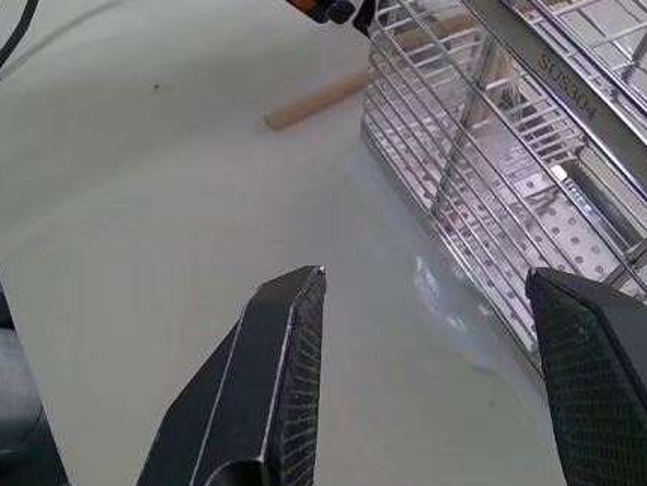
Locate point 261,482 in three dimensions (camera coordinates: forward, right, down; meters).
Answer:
(0.061, -0.006, 0.025)

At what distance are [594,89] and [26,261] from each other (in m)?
0.249

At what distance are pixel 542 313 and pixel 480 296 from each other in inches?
7.23

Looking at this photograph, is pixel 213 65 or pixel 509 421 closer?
pixel 509 421

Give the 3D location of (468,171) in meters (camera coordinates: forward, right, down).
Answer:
(0.244, 0.060, -0.030)

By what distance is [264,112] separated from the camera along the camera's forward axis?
32.6 centimetres

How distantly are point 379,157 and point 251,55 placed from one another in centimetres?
10.3

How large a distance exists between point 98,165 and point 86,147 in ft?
0.047

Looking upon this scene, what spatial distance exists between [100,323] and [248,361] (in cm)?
21.2

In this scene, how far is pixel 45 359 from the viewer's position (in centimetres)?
25.3

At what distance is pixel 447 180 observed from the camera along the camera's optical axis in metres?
0.256

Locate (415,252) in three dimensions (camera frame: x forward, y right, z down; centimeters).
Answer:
(28.7, 4.5, 0.5)

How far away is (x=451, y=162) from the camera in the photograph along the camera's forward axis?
243 millimetres

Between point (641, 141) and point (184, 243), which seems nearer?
point (641, 141)

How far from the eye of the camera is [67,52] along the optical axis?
1.126 ft

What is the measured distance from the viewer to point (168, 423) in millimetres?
66

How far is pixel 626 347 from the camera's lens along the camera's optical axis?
0.228 feet

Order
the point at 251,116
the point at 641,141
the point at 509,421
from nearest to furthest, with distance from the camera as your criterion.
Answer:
the point at 641,141 < the point at 509,421 < the point at 251,116

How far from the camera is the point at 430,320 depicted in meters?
0.269

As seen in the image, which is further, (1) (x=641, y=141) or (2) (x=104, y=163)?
(2) (x=104, y=163)

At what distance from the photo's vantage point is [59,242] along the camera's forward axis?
0.926 feet

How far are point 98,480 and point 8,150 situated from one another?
17.8cm

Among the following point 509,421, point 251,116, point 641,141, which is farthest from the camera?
point 251,116
